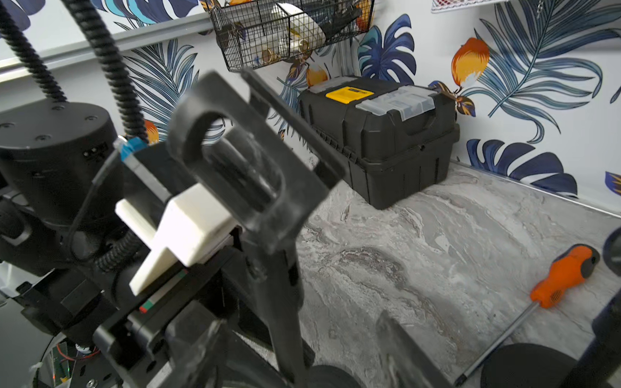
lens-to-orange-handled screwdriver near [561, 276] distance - 31.5 cm
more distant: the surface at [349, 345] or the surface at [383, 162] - the surface at [383, 162]
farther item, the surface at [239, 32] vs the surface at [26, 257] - the surface at [239, 32]
